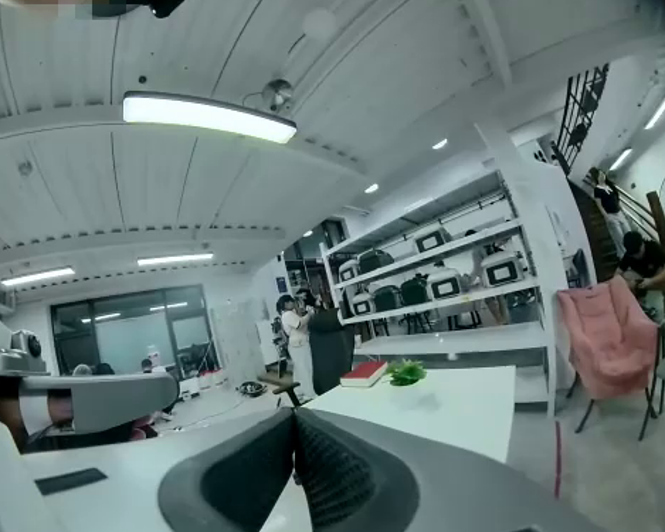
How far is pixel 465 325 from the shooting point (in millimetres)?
3422

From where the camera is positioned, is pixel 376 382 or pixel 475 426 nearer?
pixel 475 426

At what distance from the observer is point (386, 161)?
269.0cm

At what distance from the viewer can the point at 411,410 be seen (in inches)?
25.37

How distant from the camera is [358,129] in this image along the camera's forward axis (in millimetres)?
2264

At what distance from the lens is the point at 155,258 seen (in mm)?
2572

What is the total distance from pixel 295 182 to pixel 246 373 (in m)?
3.896

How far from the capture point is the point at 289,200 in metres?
3.187

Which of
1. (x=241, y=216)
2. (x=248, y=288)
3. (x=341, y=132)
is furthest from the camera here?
(x=248, y=288)

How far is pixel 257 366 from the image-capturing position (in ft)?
13.847

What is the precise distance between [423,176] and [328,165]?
17.007 ft

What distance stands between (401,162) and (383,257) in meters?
1.245

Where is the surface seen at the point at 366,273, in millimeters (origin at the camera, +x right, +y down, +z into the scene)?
(376, 74, 2386)

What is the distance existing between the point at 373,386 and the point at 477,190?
6.188ft

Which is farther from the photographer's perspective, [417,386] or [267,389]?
[267,389]

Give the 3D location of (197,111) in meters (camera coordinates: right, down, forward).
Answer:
(-0.804, -1.041, 1.094)

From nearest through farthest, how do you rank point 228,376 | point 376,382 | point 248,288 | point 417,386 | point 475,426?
point 475,426 < point 417,386 < point 376,382 < point 228,376 < point 248,288

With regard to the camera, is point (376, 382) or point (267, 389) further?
point (267, 389)

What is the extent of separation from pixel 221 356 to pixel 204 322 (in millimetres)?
922

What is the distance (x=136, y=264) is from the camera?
308.0 cm

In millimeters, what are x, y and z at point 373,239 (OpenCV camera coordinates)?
(476, -314, 2526)

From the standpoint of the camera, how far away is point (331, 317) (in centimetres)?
161.5

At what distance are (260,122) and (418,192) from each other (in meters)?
6.178
